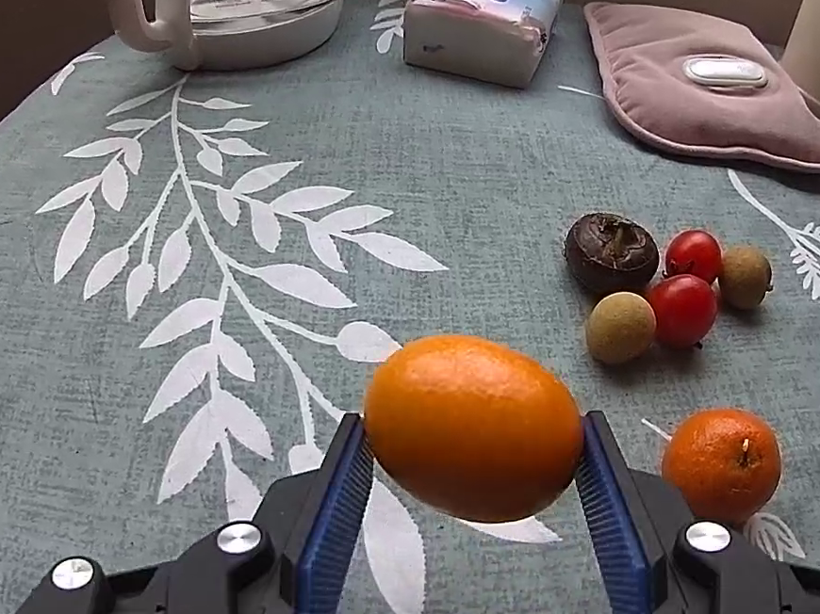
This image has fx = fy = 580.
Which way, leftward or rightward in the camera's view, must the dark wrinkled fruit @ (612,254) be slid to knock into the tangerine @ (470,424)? Leftward
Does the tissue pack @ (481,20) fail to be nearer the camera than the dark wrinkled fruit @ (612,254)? Yes
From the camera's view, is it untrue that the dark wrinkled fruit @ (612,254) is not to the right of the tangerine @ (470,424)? Yes
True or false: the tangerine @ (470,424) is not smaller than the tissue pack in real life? False
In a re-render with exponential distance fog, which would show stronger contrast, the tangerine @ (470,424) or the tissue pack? The tangerine
